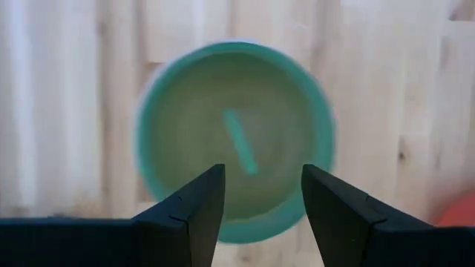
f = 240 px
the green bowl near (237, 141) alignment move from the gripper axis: Left 0.014 m, then down 0.047 m.
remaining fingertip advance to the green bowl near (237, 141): 0.165 m.
